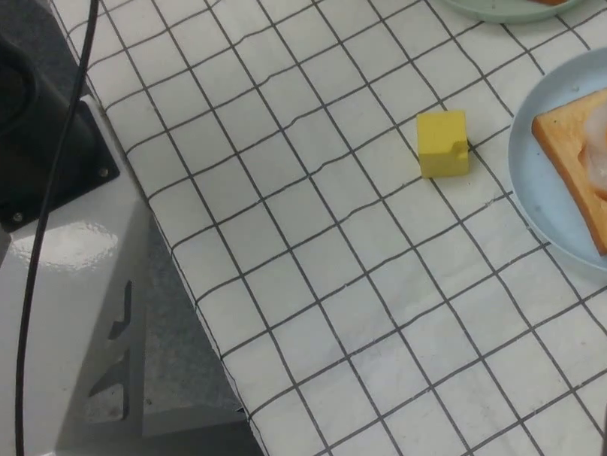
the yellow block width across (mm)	36
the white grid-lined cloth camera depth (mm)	467
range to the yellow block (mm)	490
